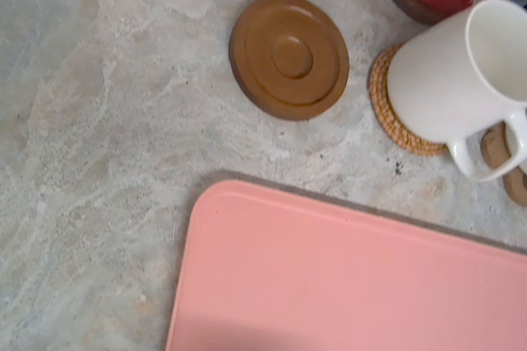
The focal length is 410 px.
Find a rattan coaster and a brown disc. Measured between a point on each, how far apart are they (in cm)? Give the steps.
Rattan coaster: at (419, 146), depth ≈ 38.0 cm
Brown disc: at (289, 50), depth ≈ 36.7 cm
Gap in the image plane ≈ 14.7 cm
Depth gap = 38.0 - 36.7 = 1.3 cm
Straight-line distance = √(gap in the image plane² + depth gap²) = √(14.7² + 1.3²) = 14.8 cm
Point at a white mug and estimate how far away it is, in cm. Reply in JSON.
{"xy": [472, 70], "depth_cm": 30.0}
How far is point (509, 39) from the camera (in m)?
0.34
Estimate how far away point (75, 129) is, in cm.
31.1
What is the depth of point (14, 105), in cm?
30.4
